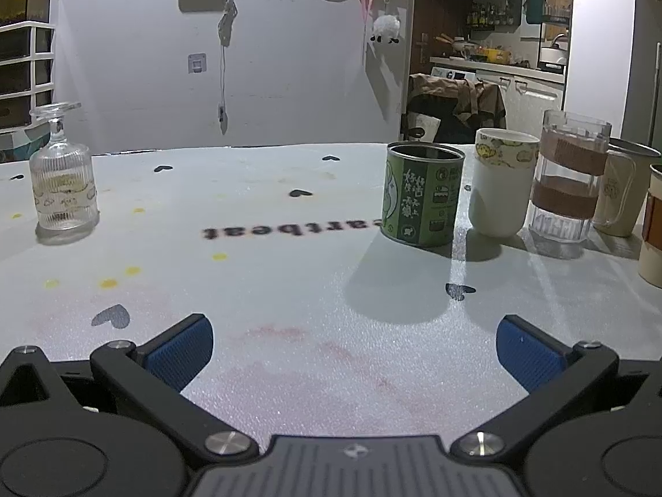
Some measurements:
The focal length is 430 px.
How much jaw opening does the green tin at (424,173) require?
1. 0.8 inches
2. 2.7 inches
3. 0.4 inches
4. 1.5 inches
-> 2
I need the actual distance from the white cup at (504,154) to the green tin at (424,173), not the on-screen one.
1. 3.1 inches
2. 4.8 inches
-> 1
